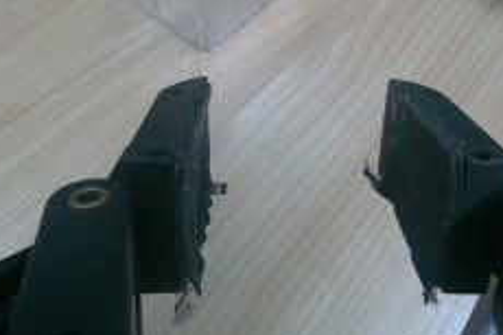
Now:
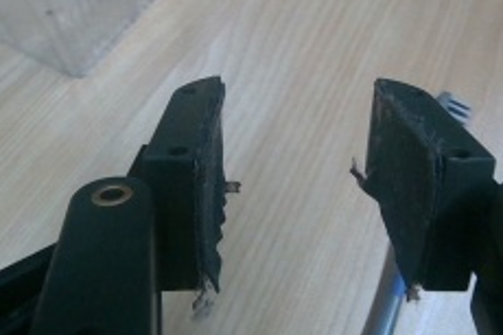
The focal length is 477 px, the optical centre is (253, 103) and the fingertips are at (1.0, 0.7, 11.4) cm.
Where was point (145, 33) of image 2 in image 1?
[271, 22]
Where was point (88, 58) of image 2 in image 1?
[217, 35]
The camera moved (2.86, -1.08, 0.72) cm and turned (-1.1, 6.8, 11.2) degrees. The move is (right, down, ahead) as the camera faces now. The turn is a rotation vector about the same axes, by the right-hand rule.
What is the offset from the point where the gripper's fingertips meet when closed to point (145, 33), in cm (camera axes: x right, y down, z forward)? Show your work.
In image 1: (271, 22)
Lens distortion: small
With the camera's turn undone = (271, 22) rotated by (1.1, -6.8, -11.2) degrees = (197, 16)
Shift in x = 197 − 145 = 52 px
Pixels from centre = 197 − 253 = -56 px
Depth = (focal length × move right − pixels from centre × move ahead) ÷ shift = (477 × 2.86 − (-56) × 0.72) ÷ 52 = (1364.22 − (-40.32)) ÷ 52 = 1404.54 ÷ 52 = 27.0 cm
Right of the camera = (x − centre x) × depth ÷ focal length = (145 − 253) × 27.0 ÷ 477 = -6.1 cm
Down from the camera = (y − centre y) × depth ÷ focal length = (33 − 103) × 27.0 ÷ 477 = -4.0 cm
Offset = (right, down, depth) − fingertips = (-6.1, -4.0, 27.0) − (1.0, 0.7, 11.4) = (-7.1, -4.7, 15.6) cm
Would closing now pinch that exact spot? no
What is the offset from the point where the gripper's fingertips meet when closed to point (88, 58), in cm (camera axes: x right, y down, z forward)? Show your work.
In image 1: (217, 35)
Lens distortion: small
With the camera's turn undone = (217, 35) rotated by (1.1, -6.8, -11.2) degrees = (146, 38)
Shift in x = 146 − 88 = 58 px
Pixels from centre = 146 − 253 = -107 px
Depth = (focal length × move right − pixels from centre × move ahead) ÷ shift = (477 × 2.86 − (-107) × 0.72) ÷ 58 = (1364.22 − (-77.04)) ÷ 58 = 1441.26 ÷ 58 = 24.8 cm
Right of the camera = (x − centre x) × depth ÷ focal length = (88 − 253) × 24.8 ÷ 477 = -8.6 cm
Down from the camera = (y − centre y) × depth ÷ focal length = (58 − 103) × 24.8 ÷ 477 = -2.3 cm
Offset = (right, down, depth) − fingertips = (-8.6, -2.3, 24.8) − (1.0, 0.7, 11.4) = (-9.6, -3.0, 13.4) cm
Would closing now pinch that exact spot? no
